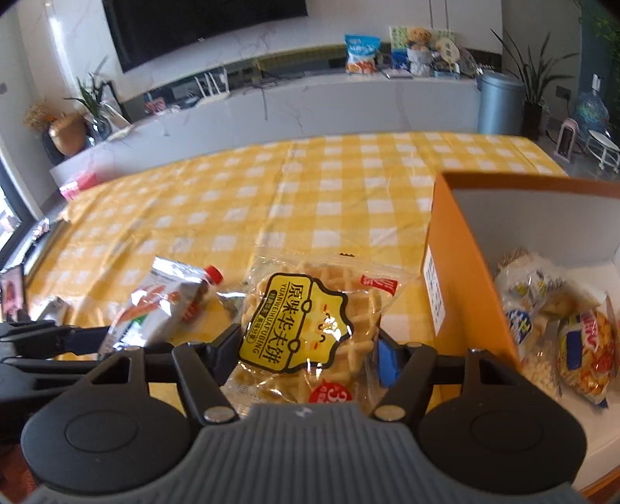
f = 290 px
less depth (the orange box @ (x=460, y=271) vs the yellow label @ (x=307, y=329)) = the yellow label
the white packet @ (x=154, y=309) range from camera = 16.2 centimetres
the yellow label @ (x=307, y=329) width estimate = 4.1 centimetres
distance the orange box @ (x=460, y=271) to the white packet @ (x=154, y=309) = 18.5 centimetres
